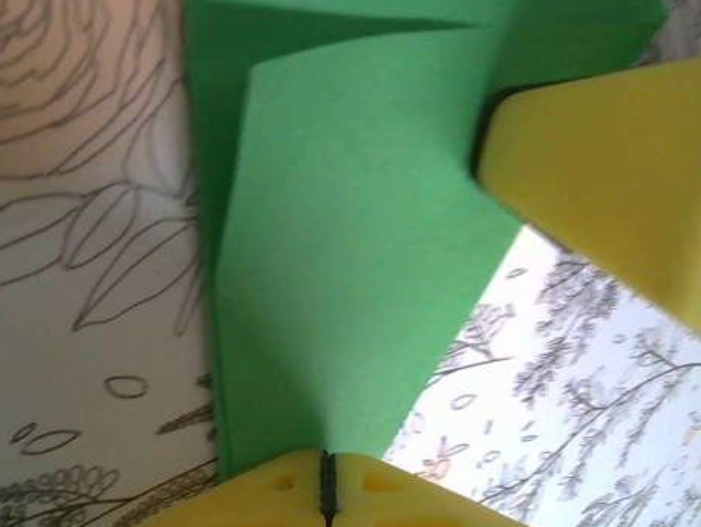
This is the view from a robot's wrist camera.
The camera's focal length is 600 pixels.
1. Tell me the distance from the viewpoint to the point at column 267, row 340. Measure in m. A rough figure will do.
0.08m
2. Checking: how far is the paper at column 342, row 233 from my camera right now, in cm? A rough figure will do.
8cm
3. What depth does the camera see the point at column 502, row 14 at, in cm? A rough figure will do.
9cm
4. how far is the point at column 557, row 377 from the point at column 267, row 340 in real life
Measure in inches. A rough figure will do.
3in
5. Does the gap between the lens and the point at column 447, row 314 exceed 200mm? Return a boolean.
False
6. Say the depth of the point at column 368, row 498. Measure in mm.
75mm
